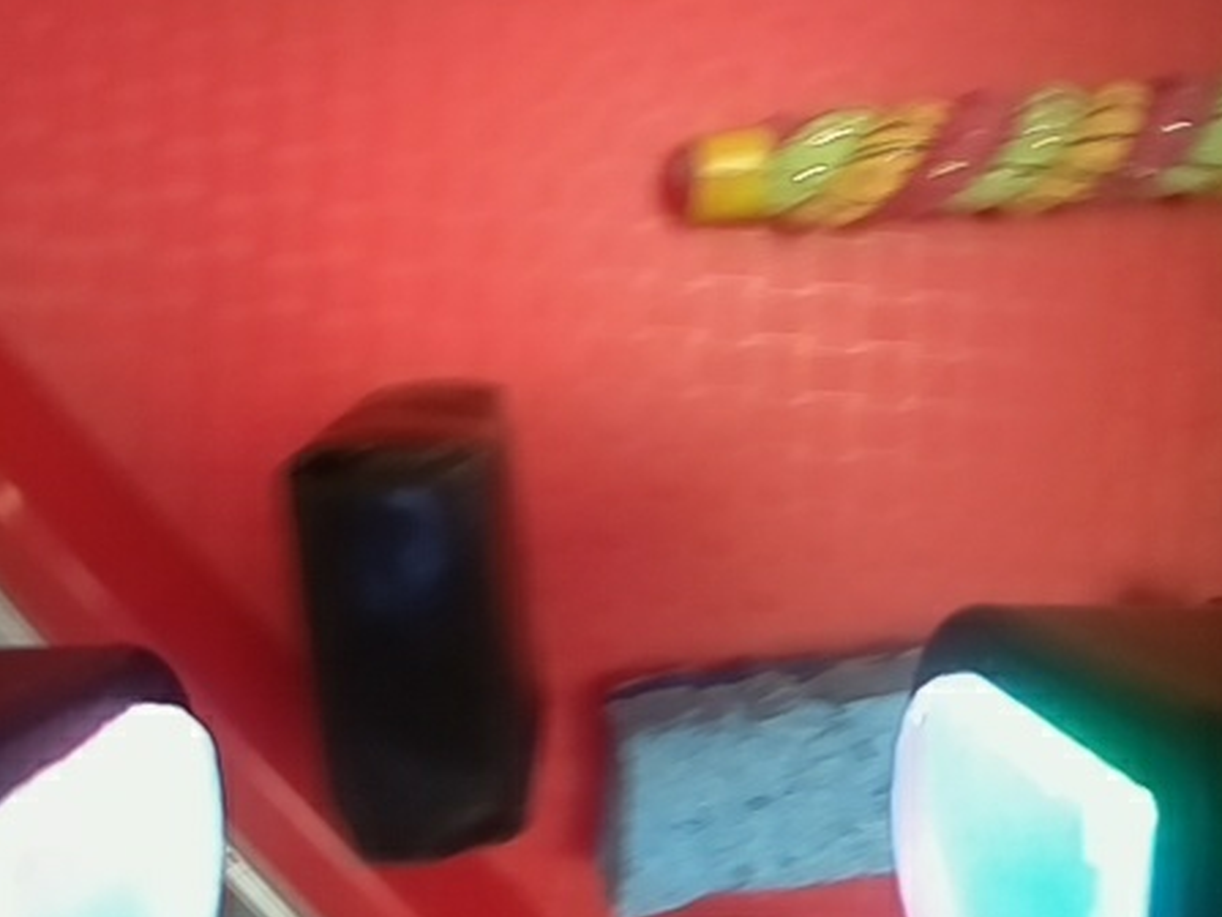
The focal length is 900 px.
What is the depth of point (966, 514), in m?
0.137
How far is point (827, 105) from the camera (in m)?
0.135
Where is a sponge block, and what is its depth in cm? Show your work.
Position in the image: (754, 773)
Opposite edges: (749, 668), (774, 888)
Size in the image = √((774 − 749)² + (888 − 668)²) = 221 px
Real size ≈ 2.9 cm
Distance = focal length × real size / size in the image = 900 × 2.9 / 221 = 11.8 cm
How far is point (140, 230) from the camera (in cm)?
13.3
